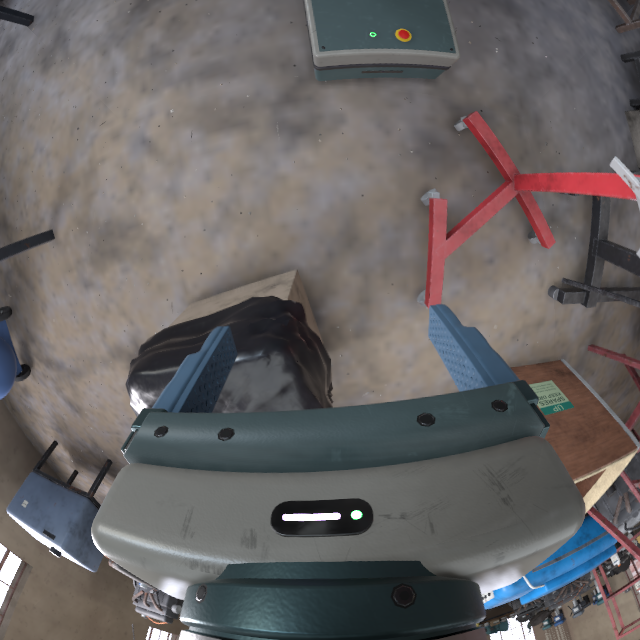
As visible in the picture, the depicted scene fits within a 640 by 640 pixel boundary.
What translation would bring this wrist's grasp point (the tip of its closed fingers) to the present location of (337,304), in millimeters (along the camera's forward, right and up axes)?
(1046, 65, 69)

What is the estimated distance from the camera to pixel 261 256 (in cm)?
112.8

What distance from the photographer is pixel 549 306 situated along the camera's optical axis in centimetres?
118.1

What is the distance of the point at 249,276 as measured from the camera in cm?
116.4

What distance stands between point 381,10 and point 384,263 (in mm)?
915

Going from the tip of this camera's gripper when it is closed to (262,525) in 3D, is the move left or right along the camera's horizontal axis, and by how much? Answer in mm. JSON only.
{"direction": "left", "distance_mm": 16}

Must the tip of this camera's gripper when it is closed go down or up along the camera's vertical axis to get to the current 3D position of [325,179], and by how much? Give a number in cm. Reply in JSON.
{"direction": "up", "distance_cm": 51.3}

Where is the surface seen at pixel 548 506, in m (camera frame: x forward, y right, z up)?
(0.037, 0.043, -0.035)

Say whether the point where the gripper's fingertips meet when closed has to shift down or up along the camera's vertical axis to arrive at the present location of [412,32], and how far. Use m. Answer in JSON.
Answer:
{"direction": "up", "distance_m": 0.834}

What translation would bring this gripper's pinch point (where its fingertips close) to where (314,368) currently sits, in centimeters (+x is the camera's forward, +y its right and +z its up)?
(62.2, -2.0, -12.2)

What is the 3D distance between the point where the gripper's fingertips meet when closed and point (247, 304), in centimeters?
69.0

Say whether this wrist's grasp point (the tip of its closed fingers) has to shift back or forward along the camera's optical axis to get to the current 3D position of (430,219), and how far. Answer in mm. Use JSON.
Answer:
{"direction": "forward", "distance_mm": 775}

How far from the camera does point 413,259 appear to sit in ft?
3.67

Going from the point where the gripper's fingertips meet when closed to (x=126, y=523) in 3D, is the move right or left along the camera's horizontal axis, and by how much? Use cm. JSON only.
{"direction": "left", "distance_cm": 4.7}

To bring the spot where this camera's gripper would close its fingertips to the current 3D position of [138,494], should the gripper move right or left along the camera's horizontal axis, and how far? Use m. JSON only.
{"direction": "left", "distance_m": 0.047}

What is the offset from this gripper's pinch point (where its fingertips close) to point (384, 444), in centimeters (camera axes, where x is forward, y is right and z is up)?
(-10.1, 0.9, -2.2)

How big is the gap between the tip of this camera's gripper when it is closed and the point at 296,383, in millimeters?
538

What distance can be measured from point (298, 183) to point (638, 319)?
228.9 centimetres

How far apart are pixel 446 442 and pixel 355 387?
137.4 cm

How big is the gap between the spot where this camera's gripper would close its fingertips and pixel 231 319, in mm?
662
